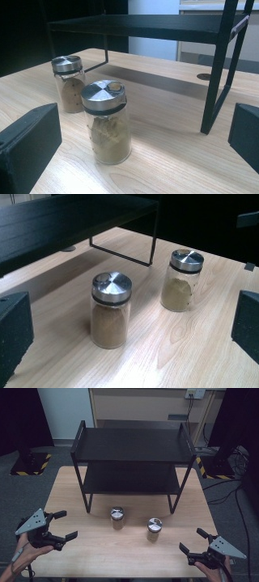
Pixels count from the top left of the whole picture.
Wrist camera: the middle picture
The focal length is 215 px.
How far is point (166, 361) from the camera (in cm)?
39.5
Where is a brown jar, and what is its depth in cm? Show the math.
Position in the image: (110, 310)
Endpoints: (90, 308), (129, 312)
Apparent size = √((129 - 90)² + (312 - 308)²) = 39 px
True size ≈ 7.0 cm
Distance = focal length · true size / apparent size = 215 · 7.0 / 39 = 38.6 cm
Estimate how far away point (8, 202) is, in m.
1.590
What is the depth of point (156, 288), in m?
0.609
